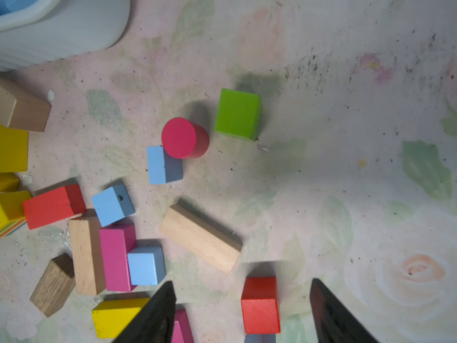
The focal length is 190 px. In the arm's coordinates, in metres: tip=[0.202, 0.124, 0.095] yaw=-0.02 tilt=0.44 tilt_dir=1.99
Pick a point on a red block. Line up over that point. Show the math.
Red block: at (259, 297)
Spot straight below the gripper: (257, 229)
Offset right in the picture ≈ 0.004 m
Offset up in the picture ≈ -0.043 m
Picture right, in the arm's axes = (cos(yaw), sin(yaw)) = (cos(-0.02), sin(-0.02)) = (1.000, -0.020)
Picture up, in the arm's axes = (-sin(yaw), cos(yaw)) = (0.020, 1.000)
Move = offset right × picture right + offset up × picture up = 0.004 × (1.000, -0.020) + (-0.043) × (0.020, 1.000) = (0.003, -0.043) m
Goal = tip + move = (0.202, 0.124) + (0.003, -0.043) = (0.205, 0.081) m
Distance to move = √(0.003² + (-0.043)²) = 0.043 m
Lined up before moving (within 0.02 m)? 0.043 ≥ 0.02, so no
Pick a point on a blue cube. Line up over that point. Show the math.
Blue cube: at (112, 203)
Spot straight below the gripper: (257, 229)
Offset right in the picture ≈ -0.136 m
Offset up in the picture ≈ 0.021 m
Picture right, in the arm's axes = (cos(yaw), sin(yaw)) = (cos(-0.02), sin(-0.02)) = (1.000, -0.020)
Picture up, in the arm's axes = (-sin(yaw), cos(yaw)) = (0.020, 1.000)
Move = offset right × picture right + offset up × picture up = -0.136 × (1.000, -0.020) + 0.021 × (0.020, 1.000) = (-0.136, 0.024) m
Goal = tip + move = (0.202, 0.124) + (-0.136, 0.024) = (0.066, 0.148) m
Distance to move = √((-0.136)² + 0.024²) = 0.138 m
Lined up before moving (within 0.02 m)? 0.138 ≥ 0.02, so no
